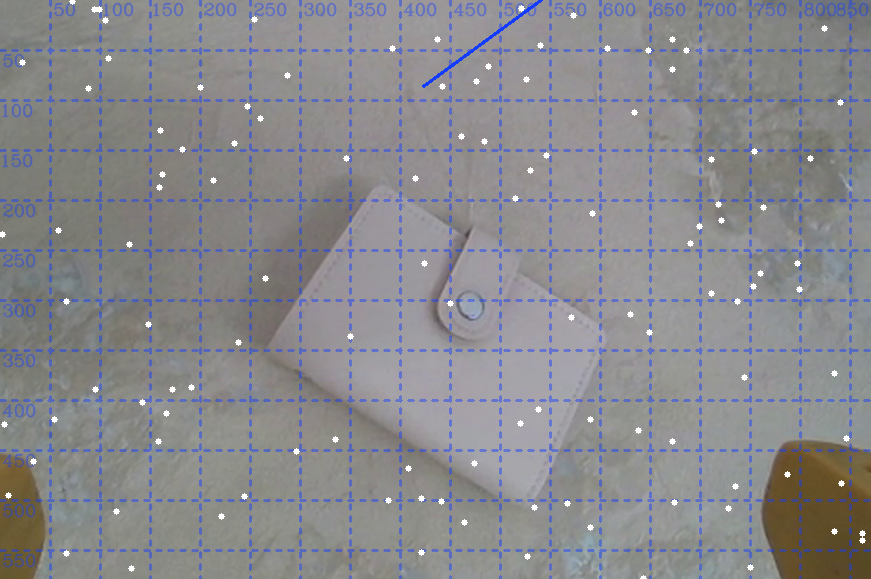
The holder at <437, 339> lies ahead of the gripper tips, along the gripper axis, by 14.2 centimeters.
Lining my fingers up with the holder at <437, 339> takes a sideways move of 1.6 centimeters right.
